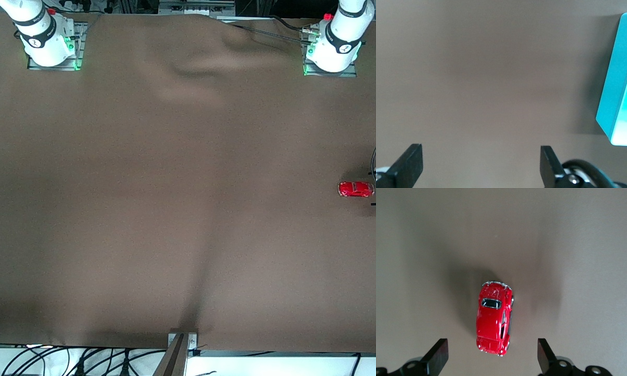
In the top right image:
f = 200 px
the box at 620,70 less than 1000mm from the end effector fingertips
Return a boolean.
True

